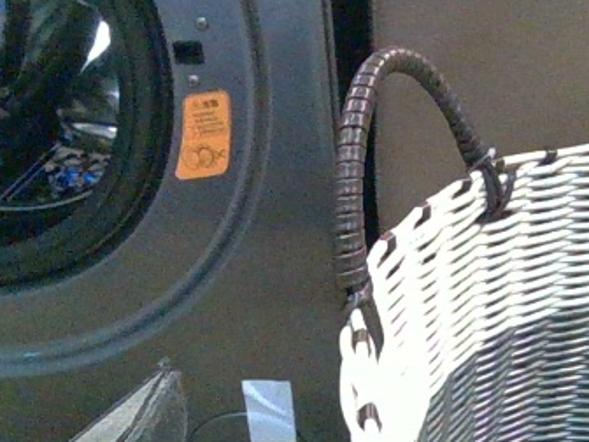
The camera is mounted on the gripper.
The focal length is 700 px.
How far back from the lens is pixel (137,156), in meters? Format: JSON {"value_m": 0.510}
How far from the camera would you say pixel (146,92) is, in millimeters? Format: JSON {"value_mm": 482}
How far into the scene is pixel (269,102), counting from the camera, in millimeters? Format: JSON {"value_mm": 466}
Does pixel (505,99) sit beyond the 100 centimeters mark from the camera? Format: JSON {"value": false}
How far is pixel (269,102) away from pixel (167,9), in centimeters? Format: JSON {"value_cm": 8.4}
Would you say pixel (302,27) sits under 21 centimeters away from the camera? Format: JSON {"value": false}
